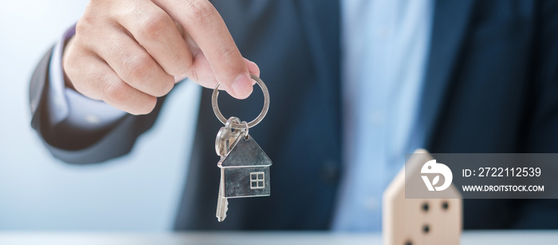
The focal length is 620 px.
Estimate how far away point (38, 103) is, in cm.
52.3
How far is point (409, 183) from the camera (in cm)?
32.7
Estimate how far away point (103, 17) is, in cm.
37.9
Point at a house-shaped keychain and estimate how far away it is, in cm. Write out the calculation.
Position in the image: (245, 169)
Edge pixels: (242, 135), (245, 196)
Span in pixels = √((245 - 242)² + (196 - 135)²) = 61 px
Actual span ≈ 3.4 cm
Distance = focal length · actual span / span in pixels = 620 · 3.4 / 61 = 34.6 cm
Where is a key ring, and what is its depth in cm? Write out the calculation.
Position in the image: (250, 123)
Edge pixels: (213, 111), (269, 100)
Span in pixels = √((269 - 213)² + (111 - 100)²) = 57 px
Actual span ≈ 3.3 cm
Distance = focal length · actual span / span in pixels = 620 · 3.3 / 57 = 35.9 cm
